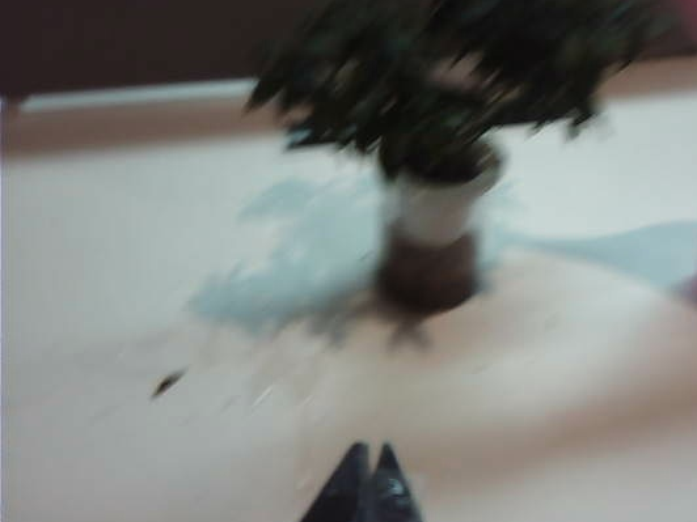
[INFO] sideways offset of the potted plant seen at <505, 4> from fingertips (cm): 5.0 to the right
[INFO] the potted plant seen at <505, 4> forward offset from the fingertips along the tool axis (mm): 302
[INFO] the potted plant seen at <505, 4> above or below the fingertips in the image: above
